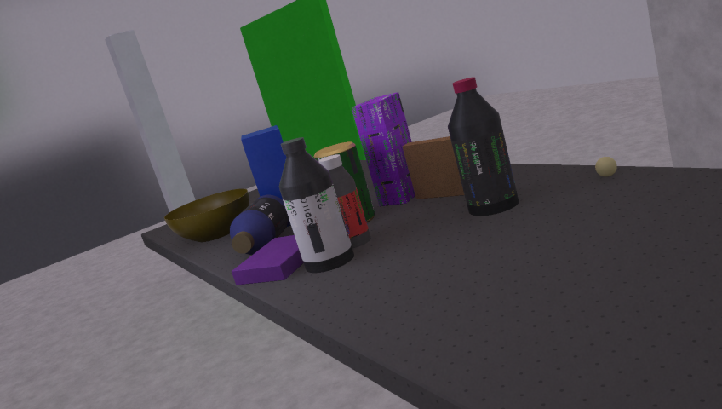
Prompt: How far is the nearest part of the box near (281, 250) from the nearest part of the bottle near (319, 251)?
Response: 0.4 in

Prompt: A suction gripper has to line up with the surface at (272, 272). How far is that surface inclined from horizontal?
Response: 90°

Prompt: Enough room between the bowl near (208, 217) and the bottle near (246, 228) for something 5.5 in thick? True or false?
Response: False

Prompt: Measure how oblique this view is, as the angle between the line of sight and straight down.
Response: 76°

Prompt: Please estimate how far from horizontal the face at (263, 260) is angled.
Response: 0°

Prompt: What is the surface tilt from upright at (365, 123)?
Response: 0°

